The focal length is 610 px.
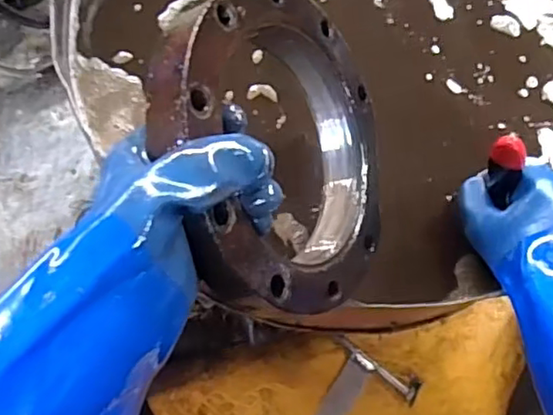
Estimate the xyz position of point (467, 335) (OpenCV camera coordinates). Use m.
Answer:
(0.262, 0.176, 0.857)

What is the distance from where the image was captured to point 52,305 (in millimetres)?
286

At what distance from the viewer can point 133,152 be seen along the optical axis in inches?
13.44

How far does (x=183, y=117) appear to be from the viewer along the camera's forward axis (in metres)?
0.325

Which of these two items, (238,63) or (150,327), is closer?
(150,327)

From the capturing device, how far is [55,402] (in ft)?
0.941

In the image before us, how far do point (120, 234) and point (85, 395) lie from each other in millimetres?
77

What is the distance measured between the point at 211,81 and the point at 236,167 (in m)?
0.058

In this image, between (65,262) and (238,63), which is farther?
(238,63)

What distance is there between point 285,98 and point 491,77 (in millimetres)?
199

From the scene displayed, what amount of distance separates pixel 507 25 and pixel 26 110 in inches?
26.07

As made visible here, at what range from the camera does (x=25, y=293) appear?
0.935 feet

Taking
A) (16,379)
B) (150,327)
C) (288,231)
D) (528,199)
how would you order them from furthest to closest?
1. (288,231)
2. (528,199)
3. (150,327)
4. (16,379)

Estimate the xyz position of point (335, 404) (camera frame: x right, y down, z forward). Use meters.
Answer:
(0.077, 0.258, 0.818)

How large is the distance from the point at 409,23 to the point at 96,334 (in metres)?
0.447

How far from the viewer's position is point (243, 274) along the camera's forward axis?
0.348 m

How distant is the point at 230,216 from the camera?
0.345 m

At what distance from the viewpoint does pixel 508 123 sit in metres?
0.569

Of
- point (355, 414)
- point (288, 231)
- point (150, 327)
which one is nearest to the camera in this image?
point (150, 327)

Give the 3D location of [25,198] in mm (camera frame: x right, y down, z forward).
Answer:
(-348, -12, 846)

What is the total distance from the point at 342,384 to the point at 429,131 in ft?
1.305

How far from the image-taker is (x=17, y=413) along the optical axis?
27.8cm

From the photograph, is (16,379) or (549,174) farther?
(549,174)
